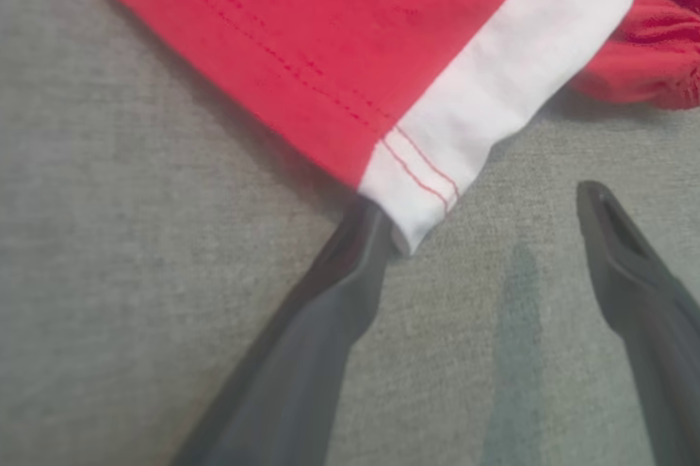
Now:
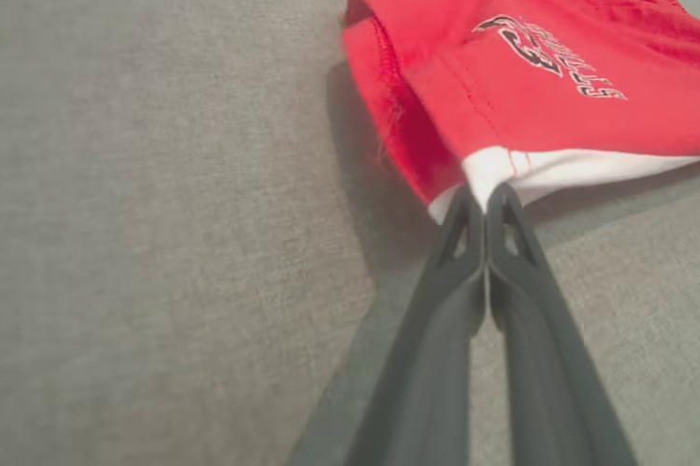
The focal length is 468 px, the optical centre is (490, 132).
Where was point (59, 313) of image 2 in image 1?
out of view
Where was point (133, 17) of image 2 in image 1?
out of view
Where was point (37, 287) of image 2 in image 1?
out of view
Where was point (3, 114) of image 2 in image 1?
out of view
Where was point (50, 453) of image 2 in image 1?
out of view
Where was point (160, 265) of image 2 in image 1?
out of view
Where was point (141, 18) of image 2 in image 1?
out of view
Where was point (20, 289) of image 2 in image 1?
out of view
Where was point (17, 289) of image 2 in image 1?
out of view
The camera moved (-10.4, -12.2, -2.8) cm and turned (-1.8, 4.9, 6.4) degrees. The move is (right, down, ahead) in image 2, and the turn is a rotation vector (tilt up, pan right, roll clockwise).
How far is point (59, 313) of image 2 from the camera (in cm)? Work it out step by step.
In image 1: out of view, so can't triangulate
Depth ≈ 10.0 cm
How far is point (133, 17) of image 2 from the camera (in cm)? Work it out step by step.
In image 1: out of view, so can't triangulate
Depth ≈ 15.3 cm
